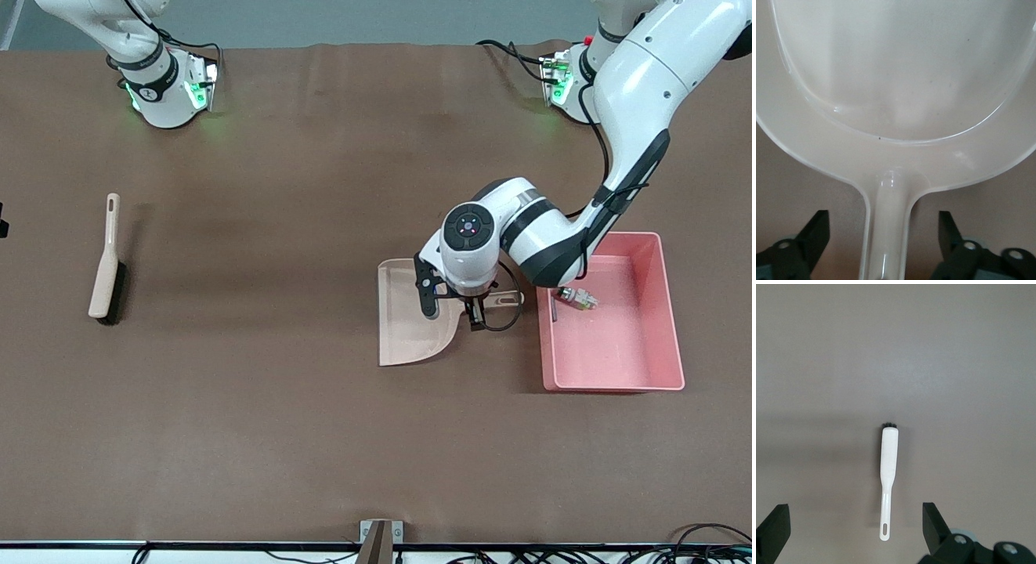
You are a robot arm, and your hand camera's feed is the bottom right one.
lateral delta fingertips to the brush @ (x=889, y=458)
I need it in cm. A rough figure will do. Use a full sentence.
Centering the tool tip on the brush @ (x=889, y=458) calls for a sideways translation of 6 centimetres right.
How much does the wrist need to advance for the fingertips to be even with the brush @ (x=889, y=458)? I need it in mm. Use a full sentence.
Counting only the direction the gripper points, the brush @ (x=889, y=458) is ahead of the jaw tips by 378 millimetres.
